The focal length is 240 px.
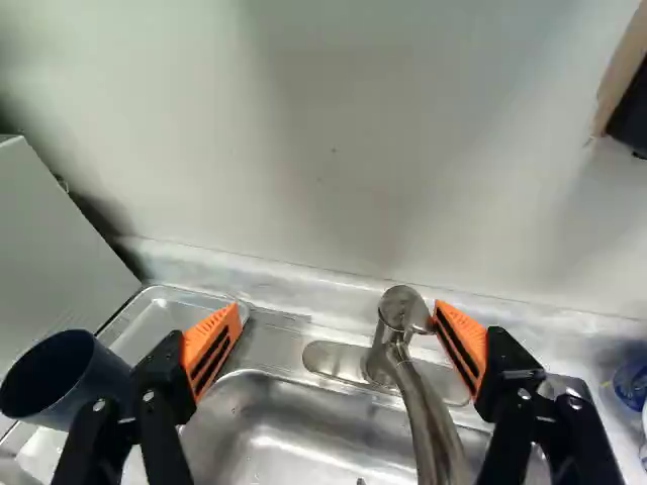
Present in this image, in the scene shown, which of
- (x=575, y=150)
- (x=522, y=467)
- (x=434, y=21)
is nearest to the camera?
(x=522, y=467)

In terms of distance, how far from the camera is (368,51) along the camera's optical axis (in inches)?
8.29

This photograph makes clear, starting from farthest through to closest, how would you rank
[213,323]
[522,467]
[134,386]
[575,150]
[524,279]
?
[524,279] → [575,150] → [213,323] → [134,386] → [522,467]

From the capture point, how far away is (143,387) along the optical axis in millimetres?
101

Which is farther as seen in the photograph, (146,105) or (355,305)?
(355,305)

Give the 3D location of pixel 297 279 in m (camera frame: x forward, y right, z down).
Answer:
(0.418, -0.061, 0.048)

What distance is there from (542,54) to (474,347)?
9.23 inches

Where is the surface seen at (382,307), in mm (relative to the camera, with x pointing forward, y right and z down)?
(272, 56, 63)

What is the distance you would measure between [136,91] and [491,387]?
1.425ft

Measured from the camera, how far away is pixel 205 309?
0.47 m

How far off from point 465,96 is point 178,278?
54.8 cm

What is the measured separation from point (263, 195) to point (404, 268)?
0.24 m

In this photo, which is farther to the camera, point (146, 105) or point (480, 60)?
point (146, 105)

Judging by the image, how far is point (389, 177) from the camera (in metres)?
0.28

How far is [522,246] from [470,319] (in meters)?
0.22

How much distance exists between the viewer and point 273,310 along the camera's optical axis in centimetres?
46.6

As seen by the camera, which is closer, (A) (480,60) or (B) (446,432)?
(B) (446,432)

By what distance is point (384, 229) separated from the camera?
1.096 feet

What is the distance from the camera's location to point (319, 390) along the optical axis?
372 millimetres

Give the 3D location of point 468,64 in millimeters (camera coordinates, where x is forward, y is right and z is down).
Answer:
(201, 114, -158)

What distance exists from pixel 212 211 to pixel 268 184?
0.12 meters

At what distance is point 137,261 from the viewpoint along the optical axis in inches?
19.20

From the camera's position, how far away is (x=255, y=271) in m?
0.43
